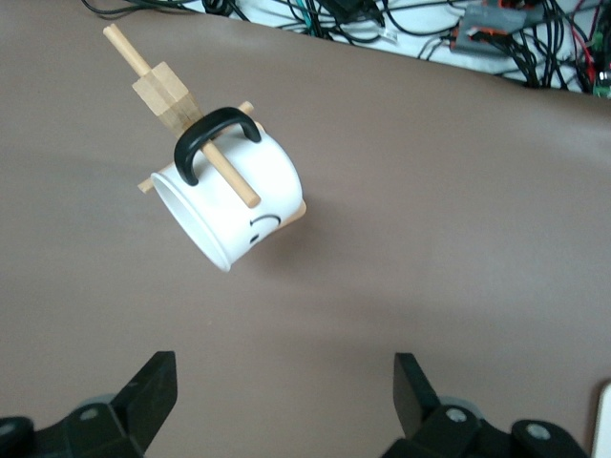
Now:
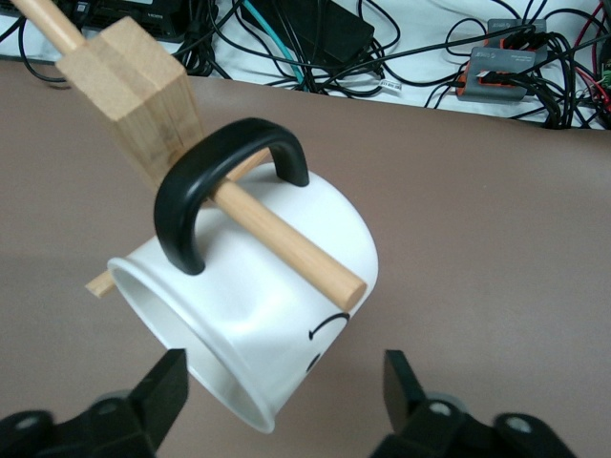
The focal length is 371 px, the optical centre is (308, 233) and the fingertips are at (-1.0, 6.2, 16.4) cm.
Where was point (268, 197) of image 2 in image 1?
[231, 148]
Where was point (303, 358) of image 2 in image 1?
[248, 234]
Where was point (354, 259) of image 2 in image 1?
[279, 186]
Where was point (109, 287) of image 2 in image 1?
[150, 188]
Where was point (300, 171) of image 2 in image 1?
[254, 134]
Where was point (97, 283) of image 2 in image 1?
[144, 185]
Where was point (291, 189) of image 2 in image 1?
[249, 143]
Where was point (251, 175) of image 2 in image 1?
[230, 131]
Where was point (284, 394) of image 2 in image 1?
[237, 251]
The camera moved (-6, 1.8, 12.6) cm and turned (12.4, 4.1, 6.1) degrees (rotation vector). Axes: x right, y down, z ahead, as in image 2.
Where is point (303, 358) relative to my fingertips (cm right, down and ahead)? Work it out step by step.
In image 1: (248, 234)
Lens distortion: small
Without the rotation = (248, 234) rotated by (-12.4, -4.1, -6.1) degrees = (223, 324)
Disparity in x = 223 - 303 = -80 px
Pixels from centre = 223 - 308 = -85 px
Depth = (focal length × move right - pixels from centre × move ahead) / disparity = (371 × (-6) - (-85) × 12.6) / (-80) = (-2226 - (-1071)) / (-80) = -1155 / (-80) = 14.4 cm
Right of the camera = (x - centre x) × depth / focal length = (303 - 308) × 14.4 / 371 = -0.2 cm
Down from the camera = (y - centre y) × depth / focal length = (358 - 233) × 14.4 / 371 = 4.9 cm
From the fingertips = (right, down, depth) - fingertips = (-0.2, 4.9, 14.4) - (-1.0, 6.2, 16.4) = (0.8, -1.3, -2.0) cm
Would closing now pinch that exact spot? maybe
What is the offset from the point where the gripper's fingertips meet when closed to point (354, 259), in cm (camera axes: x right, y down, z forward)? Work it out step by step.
In image 1: (279, 186)
Lens distortion: small
Without the rotation = (279, 186) rotated by (-12.4, -4.1, -6.1) degrees = (252, 271)
Disparity in x = 252 - 354 = -102 px
Pixels from centre = 252 - 308 = -56 px
Depth = (focal length × move right - pixels from centre × move ahead) / disparity = (371 × (-6) - (-56) × 12.6) / (-102) = (-2226 - (-705.6)) / (-102) = -1520.4 / (-102) = 14.9 cm
Right of the camera = (x - centre x) × depth / focal length = (354 - 308) × 14.9 / 371 = 1.8 cm
Down from the camera = (y - centre y) × depth / focal length = (259 - 233) × 14.9 / 371 = 1.0 cm
From the fingertips = (right, down, depth) - fingertips = (1.8, 1.0, 14.9) - (-1.0, 6.2, 16.4) = (2.8, -5.2, -1.5) cm
Would closing now pinch that exact spot? no
